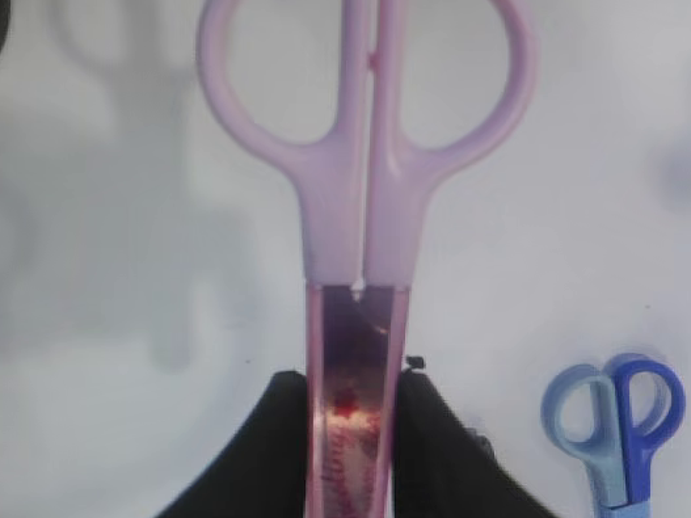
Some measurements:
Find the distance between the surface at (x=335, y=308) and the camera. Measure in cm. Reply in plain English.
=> The distance between the lens and the surface at (x=335, y=308) is 11.0 cm.
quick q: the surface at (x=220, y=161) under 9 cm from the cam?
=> No
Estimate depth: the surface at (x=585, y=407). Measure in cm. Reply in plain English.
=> The distance between the lens and the surface at (x=585, y=407) is 24.9 cm.
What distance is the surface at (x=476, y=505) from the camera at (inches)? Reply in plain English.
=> The surface at (x=476, y=505) is at a depth of 3.0 in.
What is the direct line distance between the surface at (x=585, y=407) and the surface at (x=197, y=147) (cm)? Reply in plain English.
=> Going straight from the surface at (x=585, y=407) to the surface at (x=197, y=147) covers 17.2 cm.
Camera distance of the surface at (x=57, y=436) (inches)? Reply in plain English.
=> The surface at (x=57, y=436) appears at a camera distance of 8.5 in.
